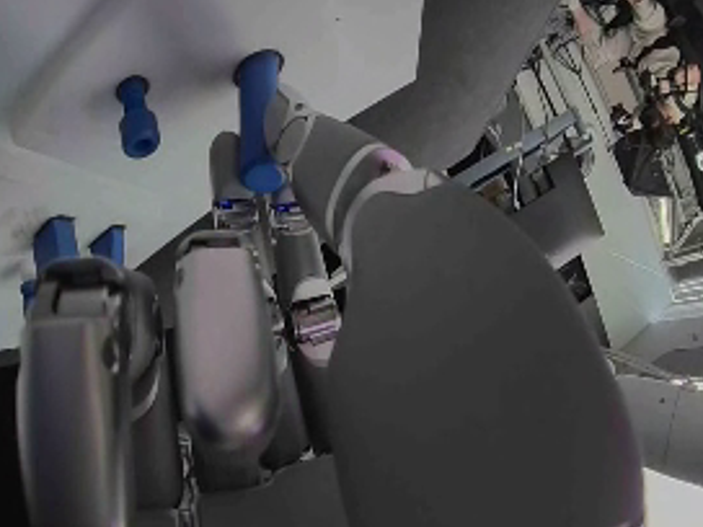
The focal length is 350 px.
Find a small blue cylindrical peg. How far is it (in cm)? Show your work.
Pixel: (140, 133)
Endpoints: (129, 79), (144, 155)
Span in pixels = sqrt((144 - 129)**2 + (155 - 79)**2) = 77 px
Physical span ~ 2.2 cm
Depth = focal length * physical span / span in pixels = 350 * 2.2 / 77 = 10.0 cm
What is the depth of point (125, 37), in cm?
8.2
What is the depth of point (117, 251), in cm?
16.2
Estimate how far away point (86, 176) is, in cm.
11.9
